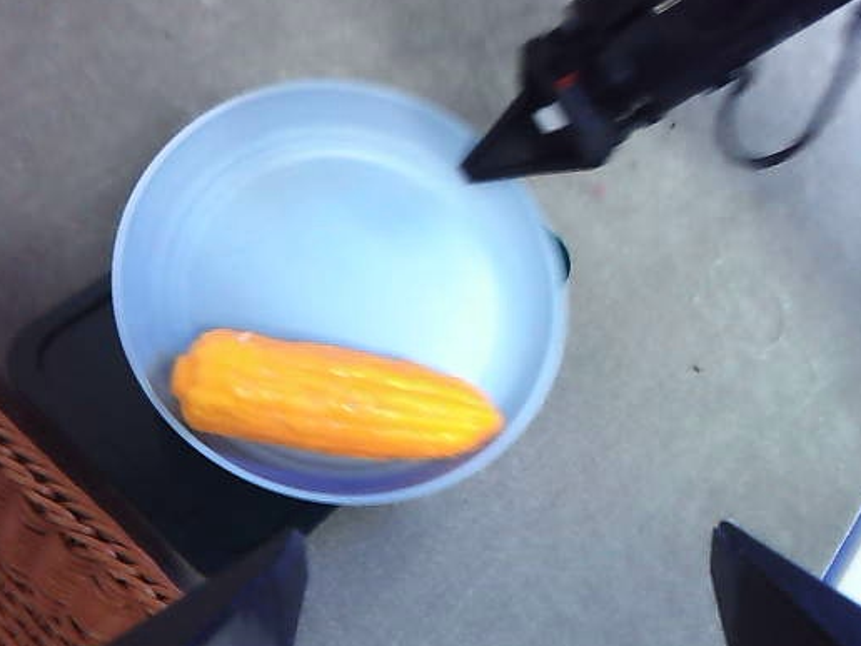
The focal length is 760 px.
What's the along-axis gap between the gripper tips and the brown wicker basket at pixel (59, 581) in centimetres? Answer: 15.5
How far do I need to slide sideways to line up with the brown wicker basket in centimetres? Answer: left: 18.5
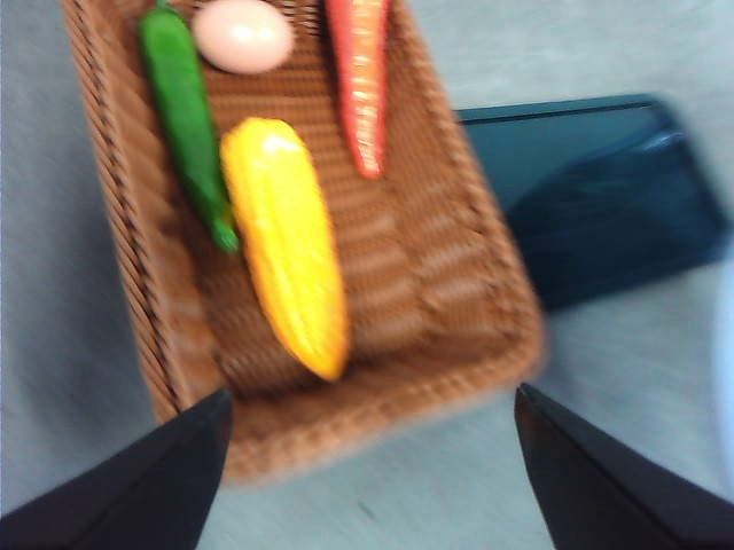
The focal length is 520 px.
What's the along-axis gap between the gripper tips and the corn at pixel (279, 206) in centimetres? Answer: 15.9
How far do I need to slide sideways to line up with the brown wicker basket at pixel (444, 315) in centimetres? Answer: right: 4.1
